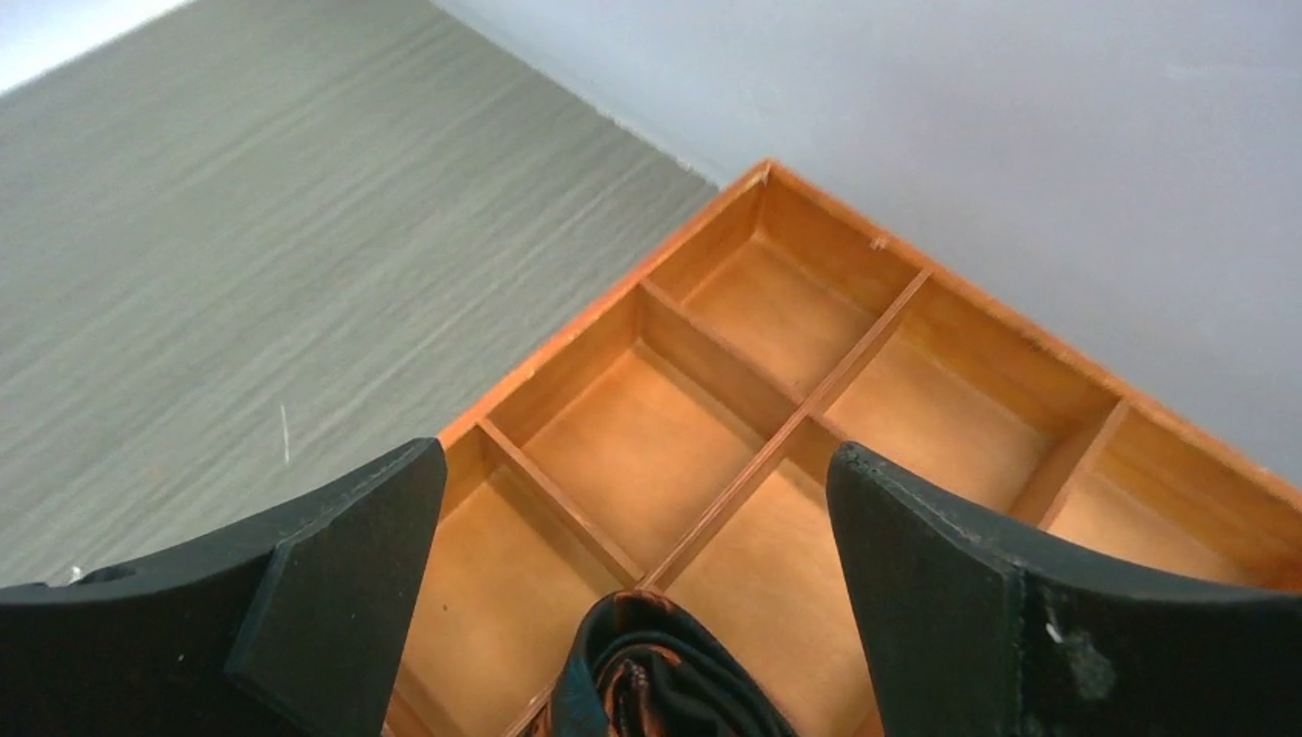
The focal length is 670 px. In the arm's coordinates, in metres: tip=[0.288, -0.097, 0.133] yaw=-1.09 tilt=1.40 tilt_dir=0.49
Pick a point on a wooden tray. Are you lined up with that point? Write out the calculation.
Wooden tray: pixel (788, 338)
Going straight down, the gripper lands at: (646, 580)
Gap right in the image ~ 0.065 m
Gap up in the image ~ 0.108 m
Image right, in the arm's axes = (cos(yaw), sin(yaw)) = (cos(-1.09), sin(-1.09)) = (0.462, -0.887)
Image up, in the arm's axes = (-sin(yaw), cos(yaw)) = (0.887, 0.462)
Move = gap right * image right + gap up * image up = 0.065 * (0.462, -0.887) + 0.108 * (0.887, 0.462) = (0.126, -0.008) m
Target = tip + move = (0.288, -0.097) + (0.126, -0.008) = (0.414, -0.105) m
Distance to move = sqrt(0.126**2 + (-0.008)**2) = 0.126 m
Lined up (within 0.02 m)? 0.126 >= 0.02, so no
